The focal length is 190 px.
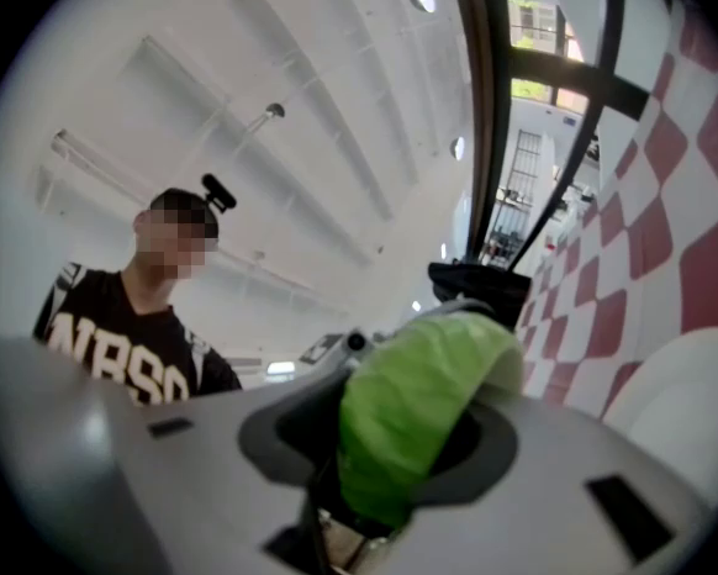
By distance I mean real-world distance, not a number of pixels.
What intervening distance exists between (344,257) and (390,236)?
1.681m

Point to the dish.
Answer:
(697,395)

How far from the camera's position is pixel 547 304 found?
0.306 meters

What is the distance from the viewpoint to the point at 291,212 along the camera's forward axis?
9.800ft

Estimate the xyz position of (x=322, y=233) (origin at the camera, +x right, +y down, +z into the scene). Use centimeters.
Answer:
(-75.2, -109.4, 370.4)

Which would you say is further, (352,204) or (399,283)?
(399,283)

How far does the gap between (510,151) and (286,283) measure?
26.743ft

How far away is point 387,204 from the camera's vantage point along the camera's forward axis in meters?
4.887

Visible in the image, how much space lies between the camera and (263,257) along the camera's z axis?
282.2cm

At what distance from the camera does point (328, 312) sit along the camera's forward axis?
479.3cm

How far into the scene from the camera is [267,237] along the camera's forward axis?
281.3 centimetres

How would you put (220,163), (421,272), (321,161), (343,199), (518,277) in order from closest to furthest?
1. (518,277)
2. (220,163)
3. (321,161)
4. (343,199)
5. (421,272)

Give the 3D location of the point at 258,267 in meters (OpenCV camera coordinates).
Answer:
(-1.599, -0.314, 2.784)

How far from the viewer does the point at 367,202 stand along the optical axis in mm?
4457

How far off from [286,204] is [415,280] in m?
3.640

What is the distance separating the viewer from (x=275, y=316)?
3523mm

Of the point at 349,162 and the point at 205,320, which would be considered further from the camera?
the point at 349,162

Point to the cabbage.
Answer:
(413, 402)

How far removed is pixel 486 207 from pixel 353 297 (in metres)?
4.955
